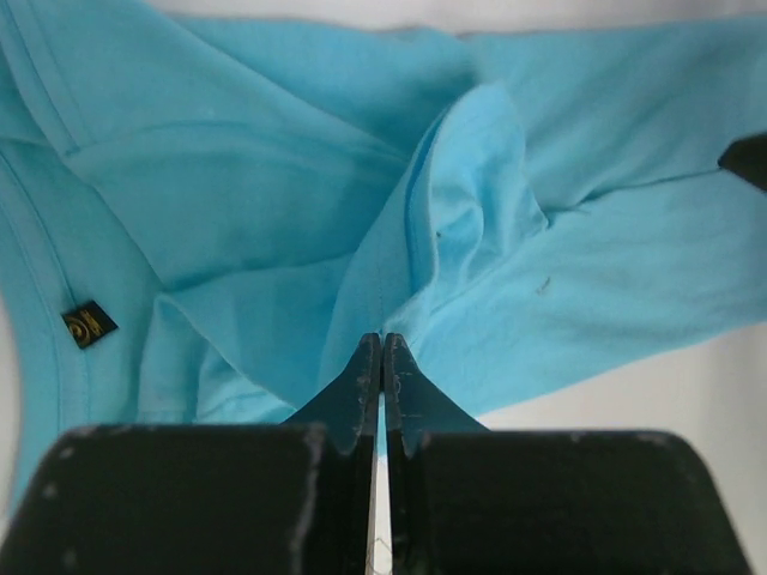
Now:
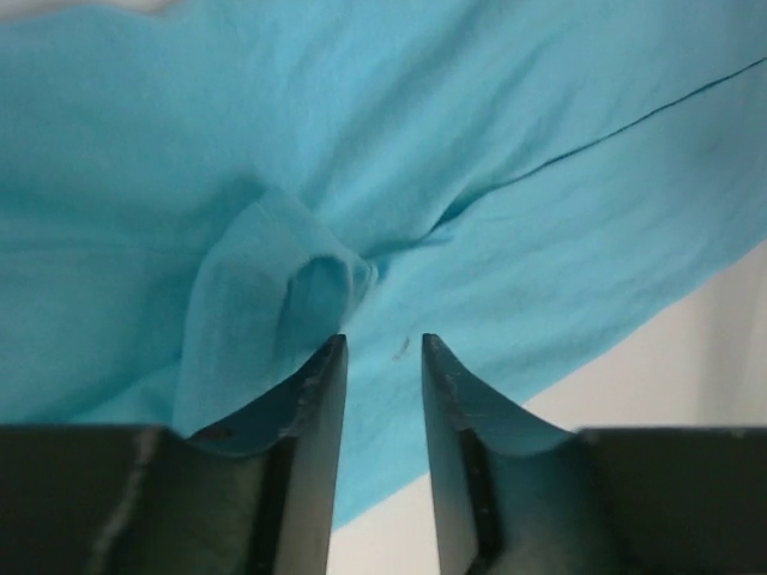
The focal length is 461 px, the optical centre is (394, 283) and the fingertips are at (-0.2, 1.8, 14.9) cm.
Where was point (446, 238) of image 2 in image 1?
[587, 211]
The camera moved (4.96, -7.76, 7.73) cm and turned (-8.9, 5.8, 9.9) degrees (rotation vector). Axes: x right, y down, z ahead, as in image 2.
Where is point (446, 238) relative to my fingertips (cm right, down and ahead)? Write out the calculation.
Match in image 1: (587, 211)
Lens distortion: small
Corrected for the turn = (587, 211) rotated by (8.9, -5.8, -9.9) degrees = (520, 111)
Shift in y = 111 - 238 = -127 px
Pixels from centre = 111 - 283 = -172 px
Depth = (focal length · move down - pixels from centre · move ahead) / shift = (461 · (-7.76) - (-172) · 7.73) / (-127) = (-3577.36 - (-1329.56)) / (-127) = -2247.8 / (-127) = 17.7 cm
Right of the camera = (x - centre x) · depth / focal length = (446 - 394) · 17.7 / 461 = 2.0 cm
Down from the camera = (y - centre y) · depth / focal length = (238 - 283) · 17.7 / 461 = -1.7 cm
Offset = (right, down, depth) - fingertips = (2.0, -1.7, 17.7) - (-0.2, 1.8, 14.9) = (2.2, -3.5, 2.8) cm
Between the fingers? no
